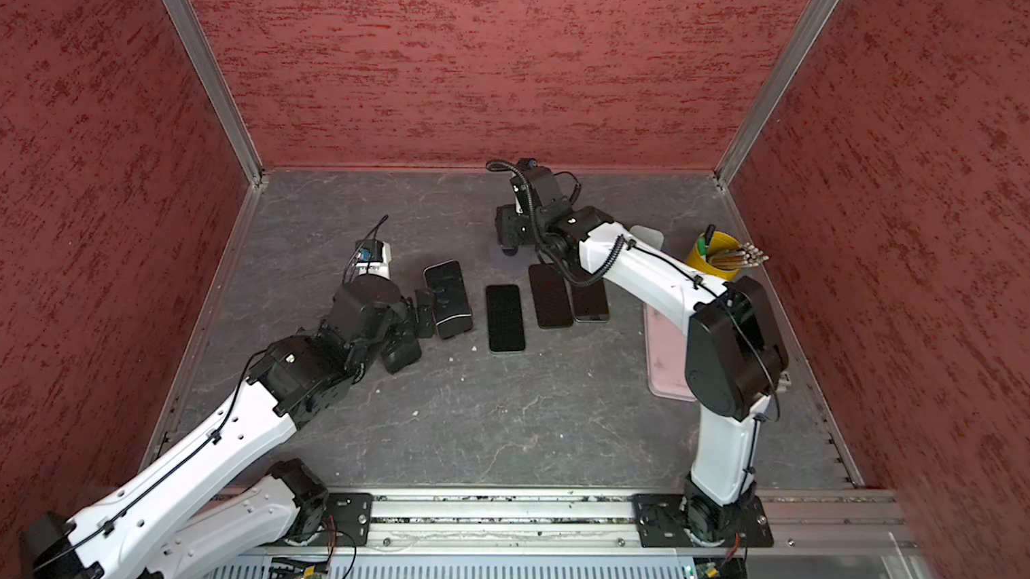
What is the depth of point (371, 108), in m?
1.118
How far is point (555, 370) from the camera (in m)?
0.916
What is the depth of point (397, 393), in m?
0.886
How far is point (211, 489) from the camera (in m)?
0.452
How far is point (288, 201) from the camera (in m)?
1.174
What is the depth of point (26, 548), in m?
0.393
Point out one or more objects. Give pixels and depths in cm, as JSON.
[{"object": "black phone", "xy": [444, 286], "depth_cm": 90.5}]
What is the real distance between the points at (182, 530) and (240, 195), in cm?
84.5
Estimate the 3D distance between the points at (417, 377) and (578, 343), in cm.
31.3
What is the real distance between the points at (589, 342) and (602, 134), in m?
0.505
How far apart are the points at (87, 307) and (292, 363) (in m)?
0.431
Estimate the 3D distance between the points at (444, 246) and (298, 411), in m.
0.629
